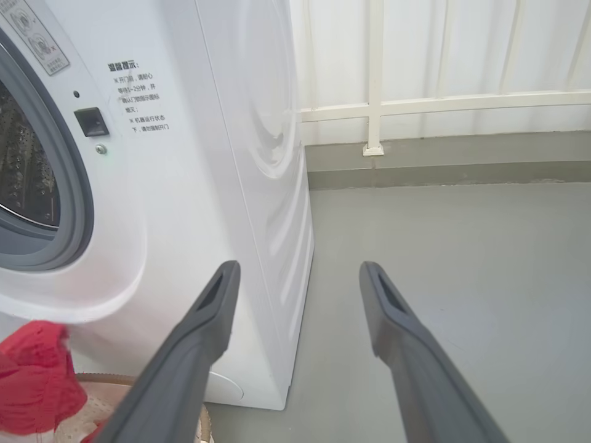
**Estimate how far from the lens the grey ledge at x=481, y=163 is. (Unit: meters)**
About 0.878 m from the camera.

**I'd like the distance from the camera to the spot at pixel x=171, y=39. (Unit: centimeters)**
About 17.6 cm from the camera.

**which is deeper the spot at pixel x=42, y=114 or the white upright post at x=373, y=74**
Farther: the white upright post at x=373, y=74

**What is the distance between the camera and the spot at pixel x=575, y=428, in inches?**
That's 15.0 in.

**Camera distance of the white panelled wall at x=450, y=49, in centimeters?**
It's roughly 85.2 cm from the lens.

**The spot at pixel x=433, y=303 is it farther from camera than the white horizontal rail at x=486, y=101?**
no

